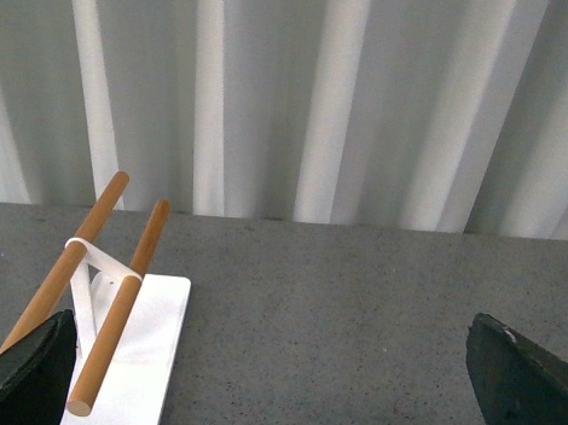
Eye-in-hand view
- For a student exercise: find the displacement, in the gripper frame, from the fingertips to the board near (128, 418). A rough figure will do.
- Left: 86 mm, down: 261 mm, forward: 187 mm.
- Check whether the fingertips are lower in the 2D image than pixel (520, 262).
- Yes.
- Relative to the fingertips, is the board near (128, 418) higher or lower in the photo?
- Lower.
